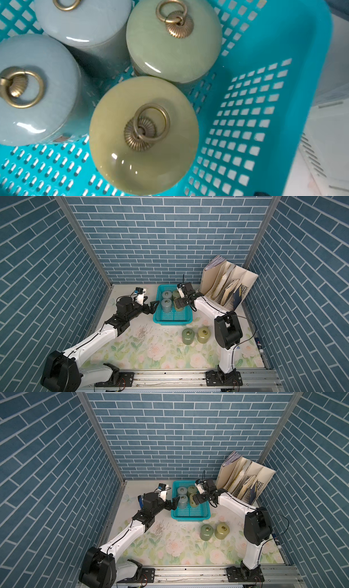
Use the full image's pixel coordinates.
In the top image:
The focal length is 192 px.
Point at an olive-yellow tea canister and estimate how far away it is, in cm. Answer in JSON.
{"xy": [142, 162], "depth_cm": 12.9}
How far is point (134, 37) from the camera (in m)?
0.155
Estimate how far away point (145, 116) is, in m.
0.132
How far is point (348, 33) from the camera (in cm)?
27.9
